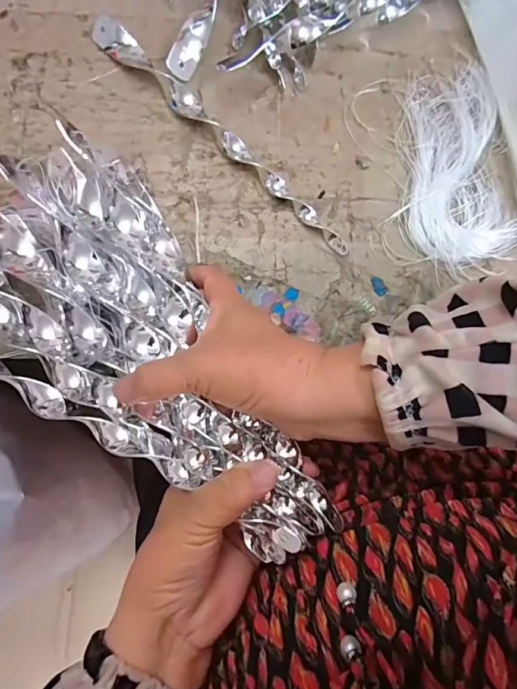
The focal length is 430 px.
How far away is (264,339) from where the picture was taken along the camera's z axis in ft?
0.742

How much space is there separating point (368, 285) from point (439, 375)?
0.161 m

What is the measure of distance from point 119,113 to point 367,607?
39.9 centimetres

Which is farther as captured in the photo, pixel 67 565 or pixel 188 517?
pixel 67 565

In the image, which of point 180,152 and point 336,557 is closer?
point 336,557

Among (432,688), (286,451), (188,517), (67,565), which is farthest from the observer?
(67,565)

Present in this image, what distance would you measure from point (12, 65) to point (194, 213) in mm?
217

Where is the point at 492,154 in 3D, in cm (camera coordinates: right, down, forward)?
(20.5, -16.7, 37.0)

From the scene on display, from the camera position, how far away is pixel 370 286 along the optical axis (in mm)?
339

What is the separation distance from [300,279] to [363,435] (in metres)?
0.152

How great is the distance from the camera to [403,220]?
1.152 feet

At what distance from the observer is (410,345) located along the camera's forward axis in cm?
20.1

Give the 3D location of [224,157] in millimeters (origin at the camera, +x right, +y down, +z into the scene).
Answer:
(-29, -159, 356)

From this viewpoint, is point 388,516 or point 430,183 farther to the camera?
point 430,183

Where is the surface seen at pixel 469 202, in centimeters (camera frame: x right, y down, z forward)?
(17.8, -12.0, 35.7)

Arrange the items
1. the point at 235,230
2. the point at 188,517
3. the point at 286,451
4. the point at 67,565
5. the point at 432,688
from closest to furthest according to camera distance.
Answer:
the point at 432,688 → the point at 188,517 → the point at 286,451 → the point at 235,230 → the point at 67,565

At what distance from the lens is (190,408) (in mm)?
260

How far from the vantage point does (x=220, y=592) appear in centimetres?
24.7

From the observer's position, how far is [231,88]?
370 millimetres

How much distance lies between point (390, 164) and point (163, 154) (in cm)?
19.3

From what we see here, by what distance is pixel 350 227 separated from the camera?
34.9 centimetres

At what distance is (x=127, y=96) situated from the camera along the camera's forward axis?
366 mm

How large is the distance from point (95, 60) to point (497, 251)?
15.12 inches
